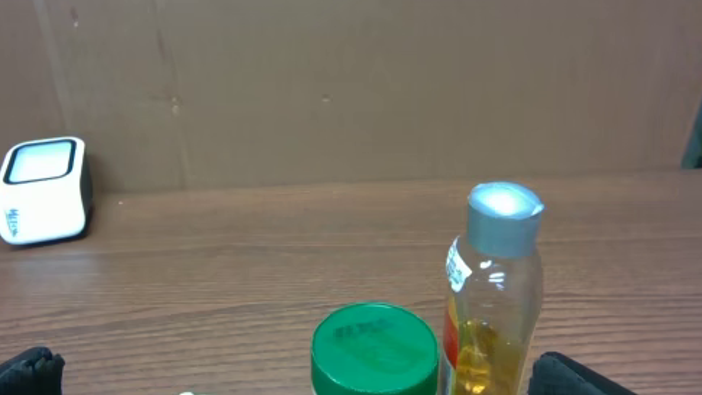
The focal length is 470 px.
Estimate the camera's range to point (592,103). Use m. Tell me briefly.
Relative to the camera, point (592,103) sits at a depth of 0.619 metres.
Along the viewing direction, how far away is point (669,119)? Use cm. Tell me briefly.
The distance from the camera to point (669,119) is 63.7 centimetres.
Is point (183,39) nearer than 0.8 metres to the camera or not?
yep
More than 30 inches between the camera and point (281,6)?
nope
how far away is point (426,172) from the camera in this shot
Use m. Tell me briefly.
Seen from the camera, point (426,172) lies at a depth of 0.640 metres.
